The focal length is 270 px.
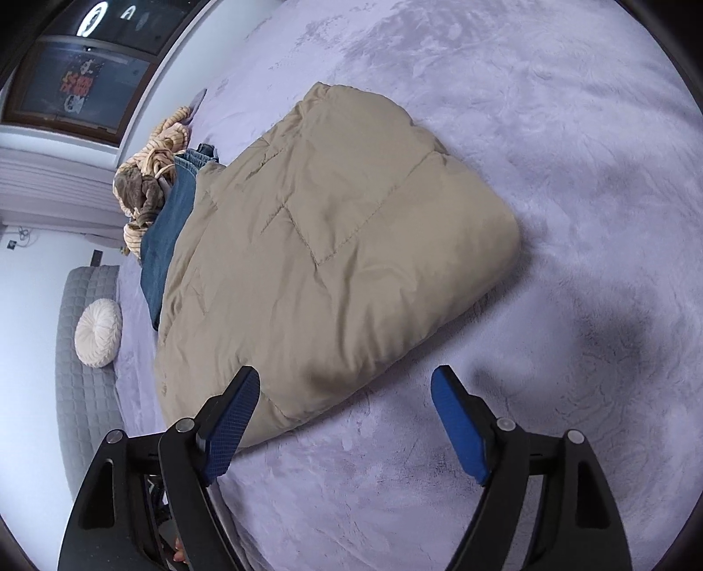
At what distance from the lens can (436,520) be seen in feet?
0.422

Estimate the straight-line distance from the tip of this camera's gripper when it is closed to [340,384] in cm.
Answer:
2.6

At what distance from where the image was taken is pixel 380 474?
0.535 feet

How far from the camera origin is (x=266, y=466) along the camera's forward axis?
244 mm

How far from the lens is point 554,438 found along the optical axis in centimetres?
6.0

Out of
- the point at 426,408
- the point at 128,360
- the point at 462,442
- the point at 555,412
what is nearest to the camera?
the point at 462,442

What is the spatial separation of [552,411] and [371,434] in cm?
12.1

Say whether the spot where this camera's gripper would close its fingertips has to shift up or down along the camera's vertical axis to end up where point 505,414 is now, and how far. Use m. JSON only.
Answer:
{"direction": "down", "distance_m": 0.028}

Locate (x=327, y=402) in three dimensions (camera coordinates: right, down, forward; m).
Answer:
(-0.010, 0.064, 0.161)

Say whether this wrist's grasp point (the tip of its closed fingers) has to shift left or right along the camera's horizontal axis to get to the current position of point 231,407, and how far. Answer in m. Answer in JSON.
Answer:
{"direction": "left", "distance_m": 0.041}

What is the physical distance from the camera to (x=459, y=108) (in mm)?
157

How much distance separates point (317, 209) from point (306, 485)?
233 millimetres

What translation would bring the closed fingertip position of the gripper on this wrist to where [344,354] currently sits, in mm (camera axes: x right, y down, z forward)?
(-1, -7, 15)

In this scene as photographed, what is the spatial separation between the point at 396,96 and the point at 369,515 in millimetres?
358

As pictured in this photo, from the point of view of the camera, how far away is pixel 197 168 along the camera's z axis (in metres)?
0.467

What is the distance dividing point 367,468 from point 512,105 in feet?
0.945

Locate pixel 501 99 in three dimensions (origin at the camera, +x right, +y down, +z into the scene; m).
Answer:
(0.118, -0.150, 0.134)

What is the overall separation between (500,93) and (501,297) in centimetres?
15.9

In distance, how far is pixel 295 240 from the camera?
0.182 meters

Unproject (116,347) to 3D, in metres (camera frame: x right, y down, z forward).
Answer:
(-1.111, 0.230, 0.962)

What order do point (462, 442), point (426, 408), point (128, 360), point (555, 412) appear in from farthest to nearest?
1. point (128, 360)
2. point (426, 408)
3. point (555, 412)
4. point (462, 442)

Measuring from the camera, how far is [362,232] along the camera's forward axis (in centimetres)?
15.2

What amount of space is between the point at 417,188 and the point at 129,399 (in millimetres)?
1292

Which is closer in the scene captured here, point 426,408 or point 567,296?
point 567,296

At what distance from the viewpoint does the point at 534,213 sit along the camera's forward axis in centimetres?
12.4

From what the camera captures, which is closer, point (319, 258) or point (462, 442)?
point (462, 442)
